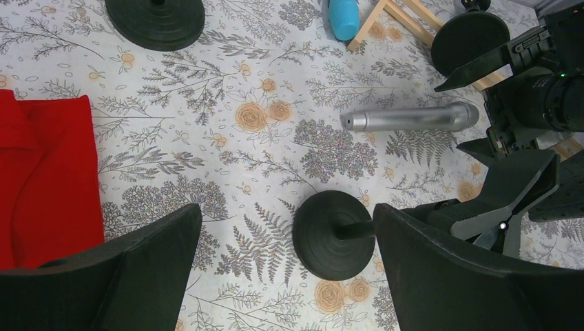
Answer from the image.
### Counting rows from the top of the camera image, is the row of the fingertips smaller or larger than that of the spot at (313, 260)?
smaller

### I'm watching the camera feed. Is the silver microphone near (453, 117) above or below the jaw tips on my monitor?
above

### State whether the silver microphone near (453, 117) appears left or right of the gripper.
right

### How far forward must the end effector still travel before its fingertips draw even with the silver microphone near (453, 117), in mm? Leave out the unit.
256

